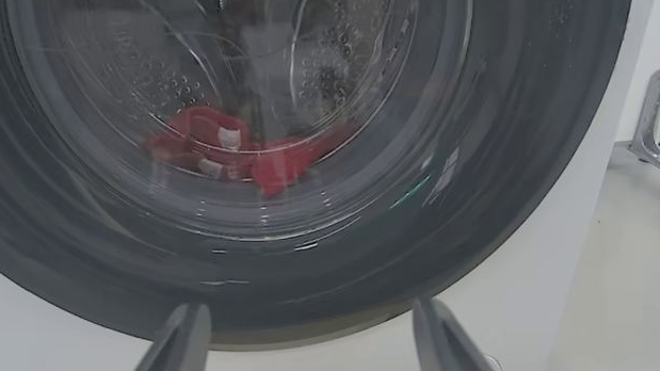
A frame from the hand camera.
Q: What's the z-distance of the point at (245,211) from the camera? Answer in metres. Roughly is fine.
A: The point at (245,211) sits about 0.42 m away.
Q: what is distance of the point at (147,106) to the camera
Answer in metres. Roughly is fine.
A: About 0.41 m from the camera.
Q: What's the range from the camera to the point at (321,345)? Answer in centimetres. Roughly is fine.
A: I'd estimate 47 cm.
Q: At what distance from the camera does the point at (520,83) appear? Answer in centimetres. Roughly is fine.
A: The camera is 35 cm from the point at (520,83).
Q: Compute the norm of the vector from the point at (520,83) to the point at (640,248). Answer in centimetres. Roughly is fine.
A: Around 73 cm.
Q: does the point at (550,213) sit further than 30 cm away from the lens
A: Yes
